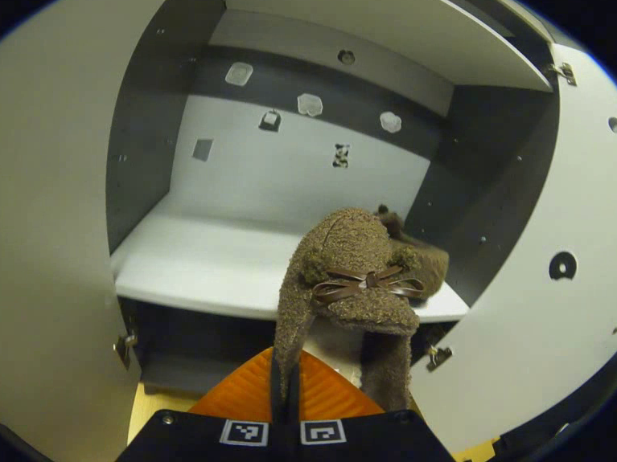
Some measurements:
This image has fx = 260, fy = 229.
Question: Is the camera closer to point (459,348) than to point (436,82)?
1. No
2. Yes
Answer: 2. Yes

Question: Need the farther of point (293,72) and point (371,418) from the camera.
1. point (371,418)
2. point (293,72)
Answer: 2. point (293,72)

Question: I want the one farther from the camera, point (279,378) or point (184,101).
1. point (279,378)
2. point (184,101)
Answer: 2. point (184,101)

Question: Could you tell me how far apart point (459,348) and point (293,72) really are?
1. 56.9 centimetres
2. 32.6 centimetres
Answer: 1. 56.9 centimetres

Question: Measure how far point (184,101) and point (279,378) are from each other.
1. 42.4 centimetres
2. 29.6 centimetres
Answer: 1. 42.4 centimetres

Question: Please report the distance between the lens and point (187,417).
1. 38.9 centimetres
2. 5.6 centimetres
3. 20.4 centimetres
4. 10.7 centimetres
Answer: 2. 5.6 centimetres

